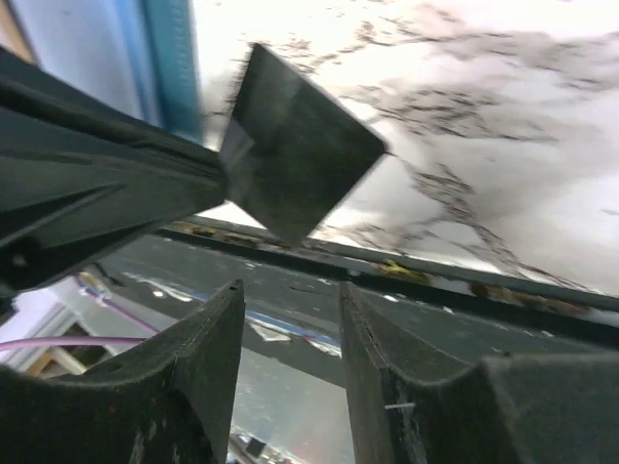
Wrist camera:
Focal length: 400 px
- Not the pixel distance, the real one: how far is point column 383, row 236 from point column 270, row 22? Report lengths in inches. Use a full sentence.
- The actual distance between point column 383, row 236 and point column 270, row 22 is close to 3.3 in.
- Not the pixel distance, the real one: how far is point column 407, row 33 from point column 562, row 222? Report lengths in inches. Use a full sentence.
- The actual distance between point column 407, row 33 and point column 562, row 222 is close to 2.7 in.
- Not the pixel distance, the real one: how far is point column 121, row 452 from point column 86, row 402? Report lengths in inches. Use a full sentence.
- The actual distance between point column 121, row 452 and point column 86, row 402 is close to 0.7 in.
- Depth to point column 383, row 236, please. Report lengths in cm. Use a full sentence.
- Point column 383, row 236 has a depth from the camera of 15.7 cm.
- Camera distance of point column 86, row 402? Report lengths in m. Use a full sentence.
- The distance from the camera to point column 86, row 402 is 0.045 m.
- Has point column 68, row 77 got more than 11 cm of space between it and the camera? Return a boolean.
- True
